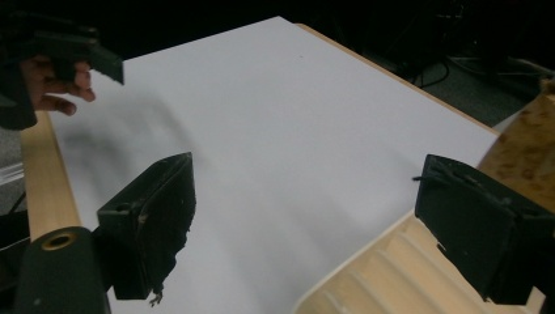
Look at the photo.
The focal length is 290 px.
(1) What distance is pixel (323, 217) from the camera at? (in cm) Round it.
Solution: Around 31 centimeters.
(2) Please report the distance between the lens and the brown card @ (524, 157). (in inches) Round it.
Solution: Around 7 inches.
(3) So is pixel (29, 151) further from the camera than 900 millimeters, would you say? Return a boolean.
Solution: False
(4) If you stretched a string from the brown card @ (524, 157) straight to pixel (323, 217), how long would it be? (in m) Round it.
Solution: Around 0.18 meters.
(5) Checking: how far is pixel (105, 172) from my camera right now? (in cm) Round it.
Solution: Around 35 centimeters.
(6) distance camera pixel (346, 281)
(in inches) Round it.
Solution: Around 10 inches.
